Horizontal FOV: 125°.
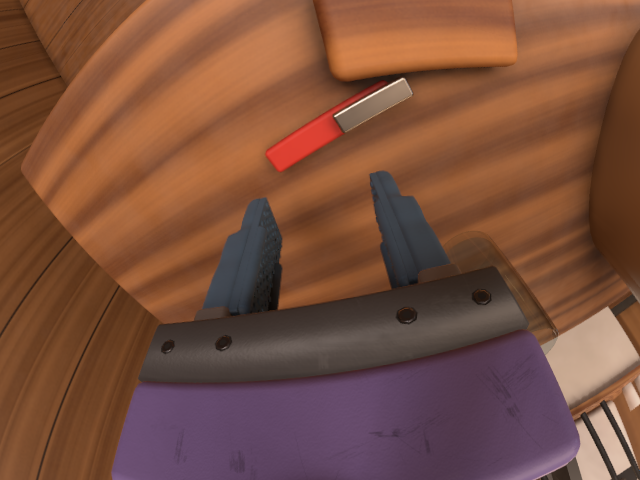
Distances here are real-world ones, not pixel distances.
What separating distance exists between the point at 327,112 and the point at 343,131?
16 millimetres

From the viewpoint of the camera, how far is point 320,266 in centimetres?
24.8

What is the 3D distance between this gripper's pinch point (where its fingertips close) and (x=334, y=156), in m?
0.05

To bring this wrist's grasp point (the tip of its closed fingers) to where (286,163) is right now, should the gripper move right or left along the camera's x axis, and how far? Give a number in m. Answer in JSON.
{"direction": "left", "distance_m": 0.023}

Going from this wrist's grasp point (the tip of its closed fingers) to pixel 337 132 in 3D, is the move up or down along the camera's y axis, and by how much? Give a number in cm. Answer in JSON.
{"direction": "up", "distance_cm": 4.9}

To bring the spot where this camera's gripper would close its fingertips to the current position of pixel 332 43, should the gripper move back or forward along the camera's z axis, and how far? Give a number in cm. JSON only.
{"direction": "back", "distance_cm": 2.4}

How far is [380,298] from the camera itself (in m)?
0.07

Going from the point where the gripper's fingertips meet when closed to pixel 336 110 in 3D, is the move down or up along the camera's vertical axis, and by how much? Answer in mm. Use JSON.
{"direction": "up", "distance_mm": 61}

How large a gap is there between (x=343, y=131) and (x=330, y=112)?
0.01 m

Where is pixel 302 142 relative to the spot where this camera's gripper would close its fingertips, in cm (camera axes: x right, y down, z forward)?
(-1.2, -4.4, 2.3)

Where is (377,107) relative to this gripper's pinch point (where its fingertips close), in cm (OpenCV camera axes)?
(3.2, -6.0, 0.4)

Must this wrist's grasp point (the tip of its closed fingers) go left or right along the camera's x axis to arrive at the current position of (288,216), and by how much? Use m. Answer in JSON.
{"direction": "left", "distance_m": 0.025}

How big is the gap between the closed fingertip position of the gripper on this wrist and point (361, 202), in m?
0.07

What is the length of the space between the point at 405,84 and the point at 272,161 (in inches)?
3.76

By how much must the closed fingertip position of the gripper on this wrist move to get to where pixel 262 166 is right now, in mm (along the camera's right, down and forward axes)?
(-41, -33, 40)

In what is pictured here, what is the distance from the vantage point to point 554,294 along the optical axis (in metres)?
0.29

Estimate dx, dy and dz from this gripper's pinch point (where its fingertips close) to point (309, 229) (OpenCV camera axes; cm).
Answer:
(-1.0, 0.9, 7.2)

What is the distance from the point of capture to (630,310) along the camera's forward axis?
1.63 meters

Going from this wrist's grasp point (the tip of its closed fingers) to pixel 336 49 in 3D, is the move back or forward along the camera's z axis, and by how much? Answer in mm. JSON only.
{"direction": "back", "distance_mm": 22}

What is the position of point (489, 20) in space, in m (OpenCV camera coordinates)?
(0.096, -0.124, 0.113)
